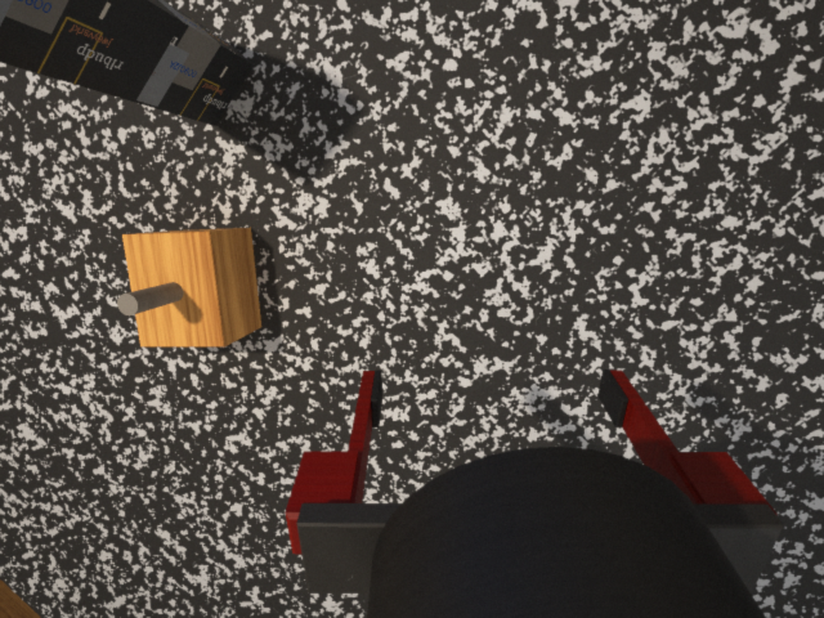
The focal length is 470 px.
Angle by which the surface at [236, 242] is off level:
90 degrees
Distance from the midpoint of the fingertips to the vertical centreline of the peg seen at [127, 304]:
16.4 cm
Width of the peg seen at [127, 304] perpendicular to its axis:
1.0 cm
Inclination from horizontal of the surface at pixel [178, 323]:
0 degrees
